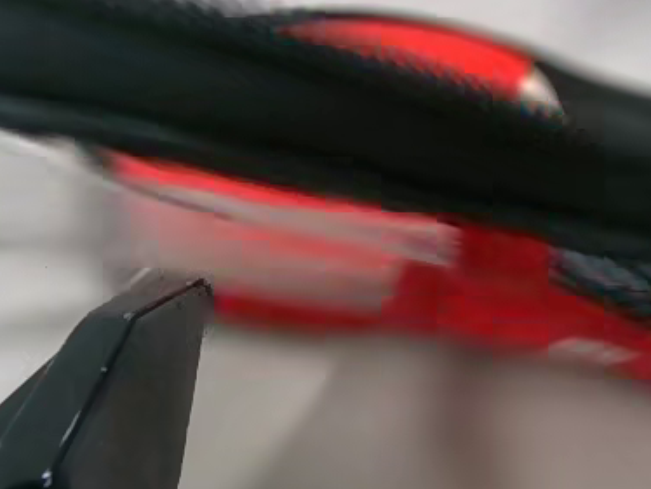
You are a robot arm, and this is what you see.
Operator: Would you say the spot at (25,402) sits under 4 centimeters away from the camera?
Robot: nope
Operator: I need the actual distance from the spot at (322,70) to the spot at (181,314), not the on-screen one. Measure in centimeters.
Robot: 3.7 centimeters
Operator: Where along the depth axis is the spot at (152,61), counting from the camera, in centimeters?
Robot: 8.1 centimeters
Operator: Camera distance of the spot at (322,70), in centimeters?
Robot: 8.3 centimeters
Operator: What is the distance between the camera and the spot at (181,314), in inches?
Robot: 3.6 inches
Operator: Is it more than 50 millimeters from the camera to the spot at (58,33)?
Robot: yep
